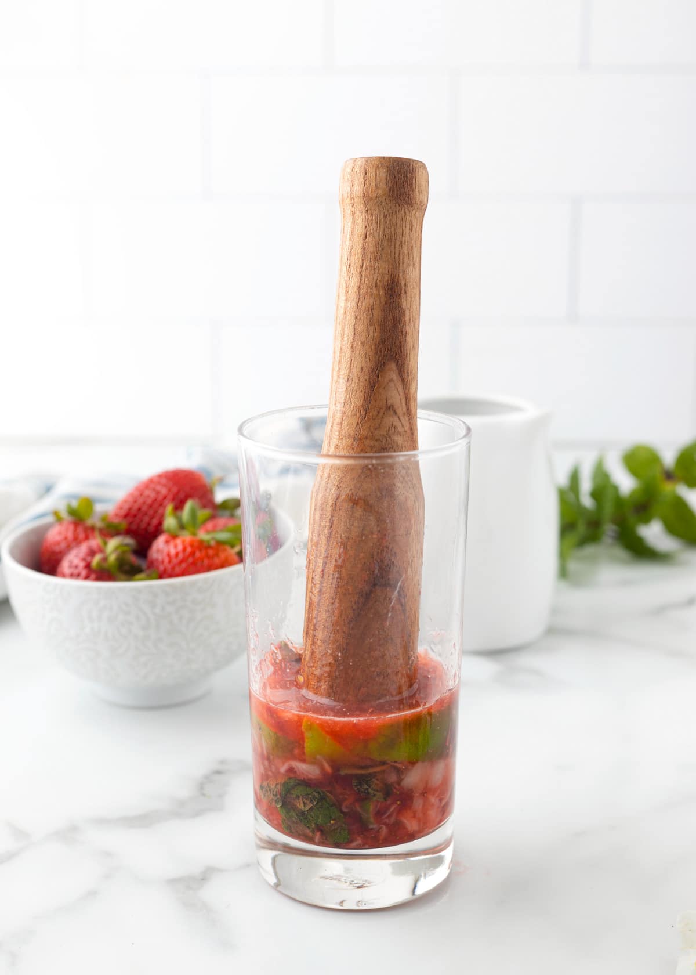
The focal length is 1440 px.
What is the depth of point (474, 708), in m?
0.584
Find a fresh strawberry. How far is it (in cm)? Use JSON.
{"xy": [158, 501], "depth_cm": 61.4}
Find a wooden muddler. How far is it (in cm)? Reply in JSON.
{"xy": [369, 425], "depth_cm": 44.4}
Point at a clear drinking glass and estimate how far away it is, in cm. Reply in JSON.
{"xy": [329, 750], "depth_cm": 44.5}
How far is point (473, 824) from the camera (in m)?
0.504
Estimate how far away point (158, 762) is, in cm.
54.1
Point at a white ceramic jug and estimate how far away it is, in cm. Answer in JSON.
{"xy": [507, 522], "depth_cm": 62.3}
